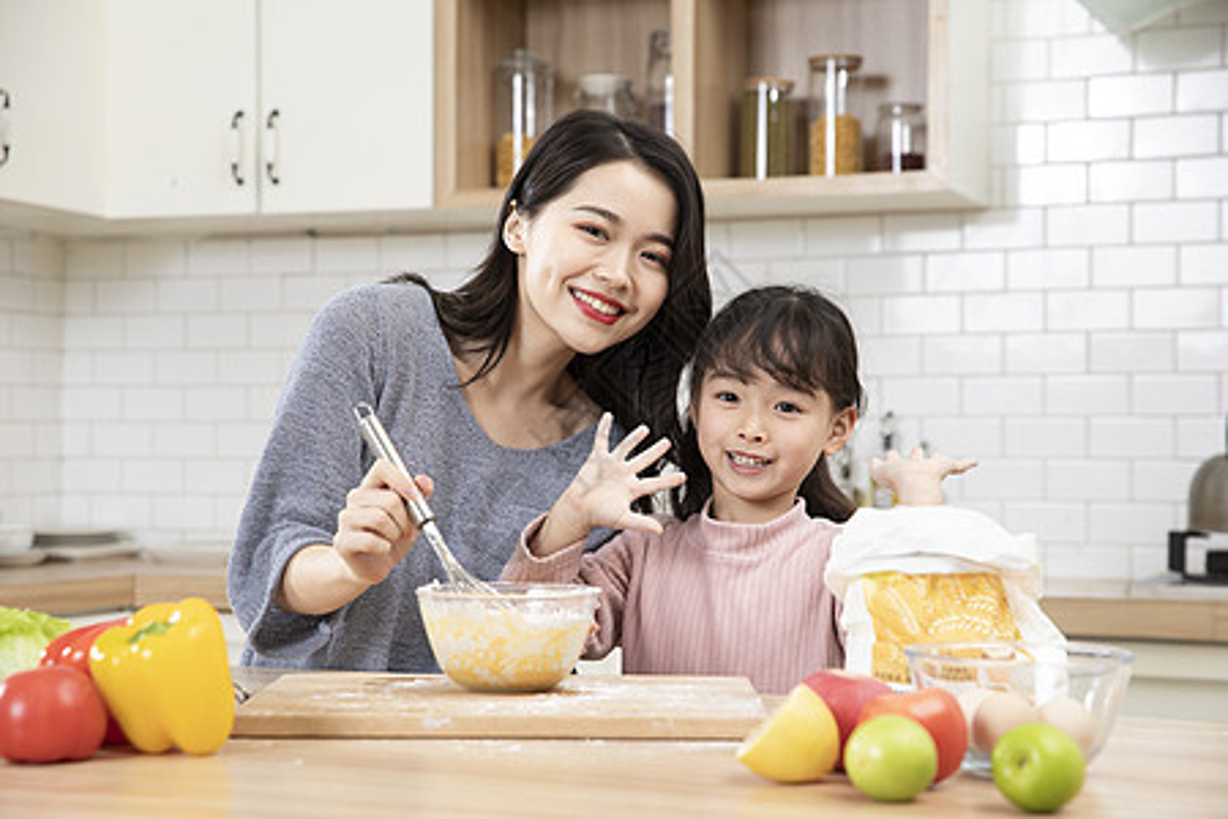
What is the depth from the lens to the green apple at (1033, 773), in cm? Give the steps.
Edge pixels: (991, 768), (1086, 768)
True size parallel to the image plane: about 6.6 cm
Size in the image = 1086 - 991 = 95 px
Focal length: about 1590 px
Distance = focal length * true size / size in the image = 1590 * 6.6 / 95 = 110.5 cm
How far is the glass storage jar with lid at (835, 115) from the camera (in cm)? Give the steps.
Edge pixels: (835, 53), (835, 175)
True size parallel to the image plane: about 25.7 cm
Size in the image = 175 - 53 = 122 px
Distance = focal length * true size / size in the image = 1590 * 25.7 / 122 = 334.9 cm
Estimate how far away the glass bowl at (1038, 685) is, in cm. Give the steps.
Edge pixels: (911, 684), (1130, 682)
True size parallel to the image plane: about 16.7 cm
Size in the image = sqrt((1130 - 911)^2 + (684 - 682)^2) = 219 px
Distance = focal length * true size / size in the image = 1590 * 16.7 / 219 = 121.2 cm
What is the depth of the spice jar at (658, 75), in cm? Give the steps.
Edge pixels: (660, 28), (660, 130)
True size parallel to the image plane: about 22.4 cm
Size in the image = 130 - 28 = 102 px
Distance = focal length * true size / size in the image = 1590 * 22.4 / 102 = 349.2 cm
